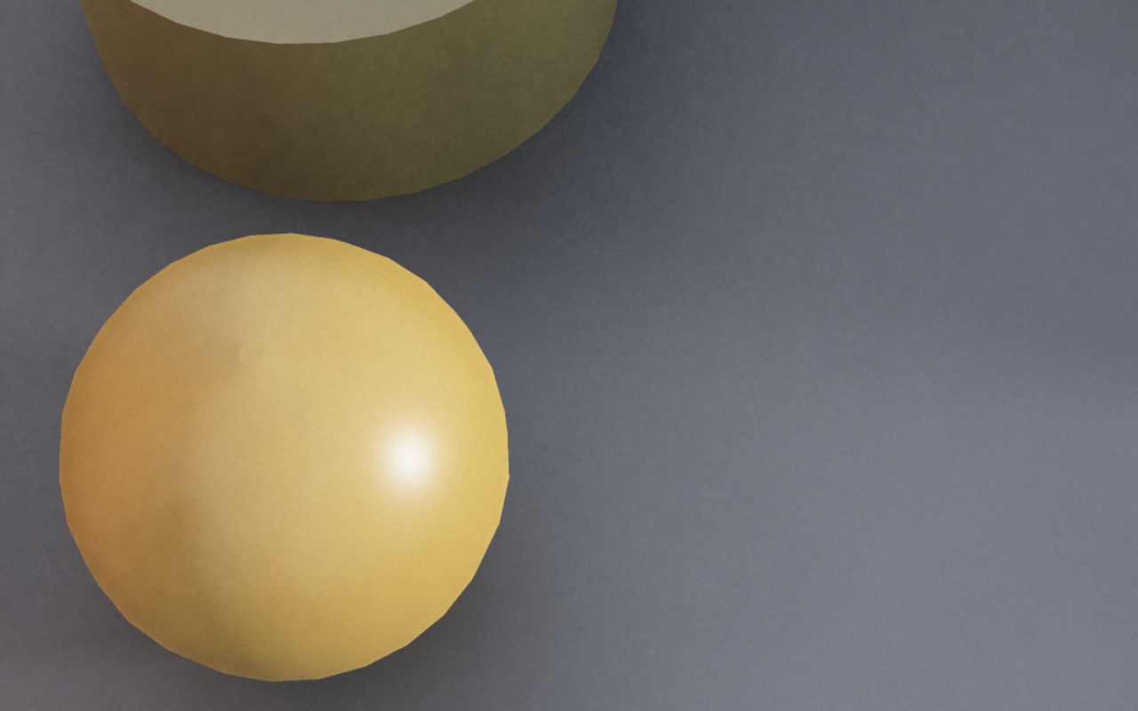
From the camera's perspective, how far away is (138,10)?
361mm

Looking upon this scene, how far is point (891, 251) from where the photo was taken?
38.9 centimetres

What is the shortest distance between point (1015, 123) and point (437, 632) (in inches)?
5.42

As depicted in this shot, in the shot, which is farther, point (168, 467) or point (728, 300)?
point (728, 300)

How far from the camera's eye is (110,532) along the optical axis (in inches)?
12.38

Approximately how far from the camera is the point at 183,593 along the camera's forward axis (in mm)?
312

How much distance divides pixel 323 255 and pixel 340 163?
6.5 centimetres

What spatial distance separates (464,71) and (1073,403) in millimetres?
115

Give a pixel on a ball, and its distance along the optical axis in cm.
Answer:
(284, 457), 30.5 cm

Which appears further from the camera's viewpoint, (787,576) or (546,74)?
(546,74)

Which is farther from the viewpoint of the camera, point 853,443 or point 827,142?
point 827,142

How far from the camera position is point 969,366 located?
378 millimetres

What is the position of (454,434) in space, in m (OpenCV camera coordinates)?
(-0.016, 0.011, 0.318)

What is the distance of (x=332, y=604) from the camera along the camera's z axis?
0.313 meters

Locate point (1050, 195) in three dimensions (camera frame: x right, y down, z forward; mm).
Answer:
(84, -28, 393)

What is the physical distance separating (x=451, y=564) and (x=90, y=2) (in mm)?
122

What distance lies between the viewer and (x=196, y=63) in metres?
0.366

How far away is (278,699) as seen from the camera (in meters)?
0.356
